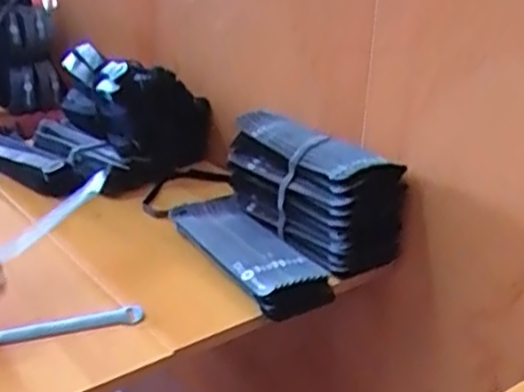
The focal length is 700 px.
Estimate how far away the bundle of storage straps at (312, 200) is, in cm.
79.2
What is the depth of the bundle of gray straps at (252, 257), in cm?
76.6
